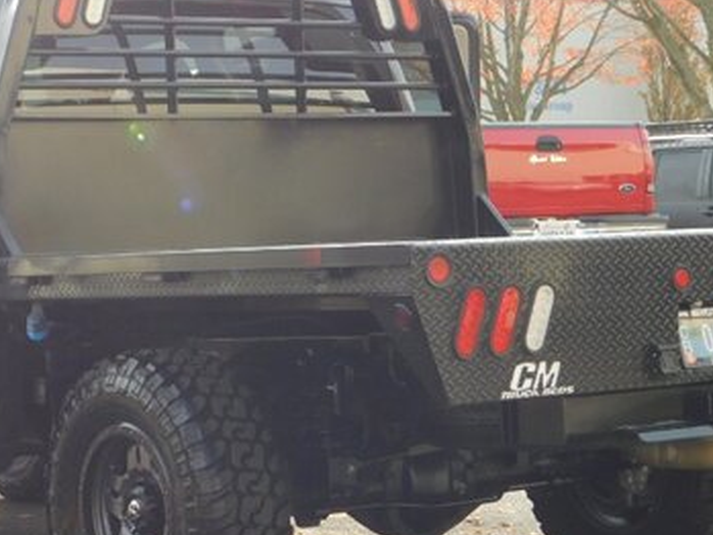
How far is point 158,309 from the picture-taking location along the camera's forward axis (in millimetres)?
6146

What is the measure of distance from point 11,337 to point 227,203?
997mm

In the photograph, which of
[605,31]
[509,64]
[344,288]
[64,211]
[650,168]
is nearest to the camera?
[344,288]

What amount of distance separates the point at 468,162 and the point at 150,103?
1.28 m

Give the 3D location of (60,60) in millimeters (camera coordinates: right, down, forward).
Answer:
(-1088, -763, 7438)

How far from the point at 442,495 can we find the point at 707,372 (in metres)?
0.88

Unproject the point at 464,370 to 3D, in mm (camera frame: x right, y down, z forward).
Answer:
(286, 273, 5426)

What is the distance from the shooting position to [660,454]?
5999 mm

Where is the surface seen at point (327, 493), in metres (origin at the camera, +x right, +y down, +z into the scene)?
(-0.09, 0.69, 6.27)

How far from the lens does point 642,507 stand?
736 cm

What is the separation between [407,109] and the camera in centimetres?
794

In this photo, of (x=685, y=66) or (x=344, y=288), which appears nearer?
(x=344, y=288)

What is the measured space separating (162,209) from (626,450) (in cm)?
209

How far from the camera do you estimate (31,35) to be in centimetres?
686

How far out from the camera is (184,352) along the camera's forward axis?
621 cm

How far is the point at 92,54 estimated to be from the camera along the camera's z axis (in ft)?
23.4

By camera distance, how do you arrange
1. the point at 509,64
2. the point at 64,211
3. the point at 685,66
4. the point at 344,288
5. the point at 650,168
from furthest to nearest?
the point at 509,64 > the point at 685,66 > the point at 650,168 > the point at 64,211 > the point at 344,288

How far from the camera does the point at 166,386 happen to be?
611 centimetres

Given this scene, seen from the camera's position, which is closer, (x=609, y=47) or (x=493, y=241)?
(x=493, y=241)

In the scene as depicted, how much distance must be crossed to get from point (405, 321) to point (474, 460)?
92 centimetres

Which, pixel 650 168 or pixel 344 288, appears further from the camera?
pixel 650 168

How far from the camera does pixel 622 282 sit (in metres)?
5.79

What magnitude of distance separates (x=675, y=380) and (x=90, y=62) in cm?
284
